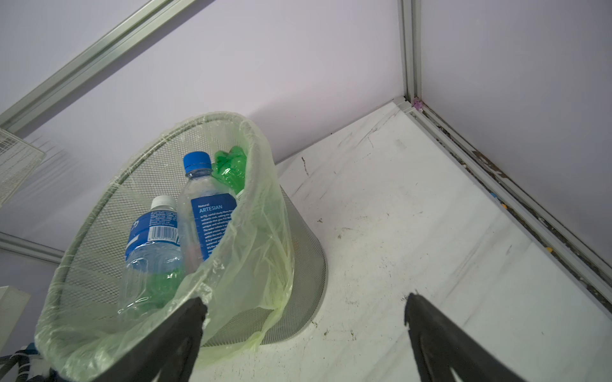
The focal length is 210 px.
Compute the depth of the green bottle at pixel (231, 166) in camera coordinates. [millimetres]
around 305 millimetres

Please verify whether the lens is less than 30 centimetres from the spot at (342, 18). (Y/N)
N

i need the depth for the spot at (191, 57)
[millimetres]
around 432 millimetres

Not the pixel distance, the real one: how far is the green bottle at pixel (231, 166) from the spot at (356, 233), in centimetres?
around 26.2 centimetres

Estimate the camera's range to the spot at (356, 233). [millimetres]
around 419 millimetres

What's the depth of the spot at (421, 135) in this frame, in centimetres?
around 47.6 centimetres

